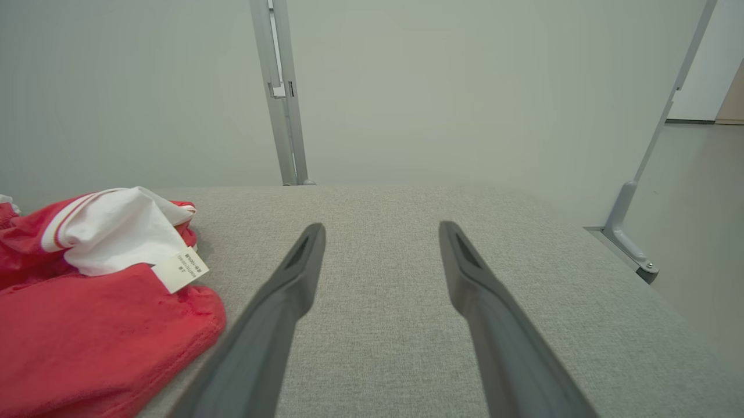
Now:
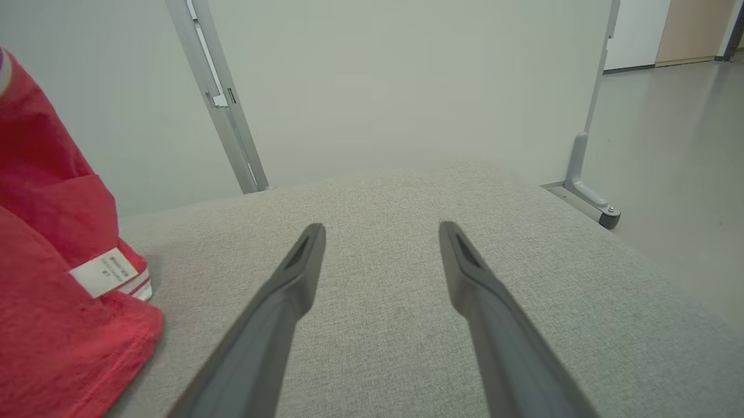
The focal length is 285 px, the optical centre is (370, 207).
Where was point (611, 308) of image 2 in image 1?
[655, 375]
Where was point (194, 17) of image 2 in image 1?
[270, 7]
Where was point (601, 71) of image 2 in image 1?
[663, 120]
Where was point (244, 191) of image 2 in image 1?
[285, 182]
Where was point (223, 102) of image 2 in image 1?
[282, 93]
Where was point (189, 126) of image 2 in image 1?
[246, 110]
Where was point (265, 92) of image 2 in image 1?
[322, 90]
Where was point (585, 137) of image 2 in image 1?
[633, 186]
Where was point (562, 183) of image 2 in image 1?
[601, 229]
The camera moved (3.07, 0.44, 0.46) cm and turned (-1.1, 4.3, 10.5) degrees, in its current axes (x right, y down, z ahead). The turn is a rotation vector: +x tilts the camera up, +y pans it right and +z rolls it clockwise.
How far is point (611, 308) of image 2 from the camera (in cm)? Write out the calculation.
In image 1: (655, 375)
Lens distortion: too large to triangulate
Estimated depth ≈ 22.0 cm
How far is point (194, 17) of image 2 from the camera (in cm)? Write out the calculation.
In image 1: (270, 7)
Lens distortion: too large to triangulate
Estimated depth ≈ 58.9 cm
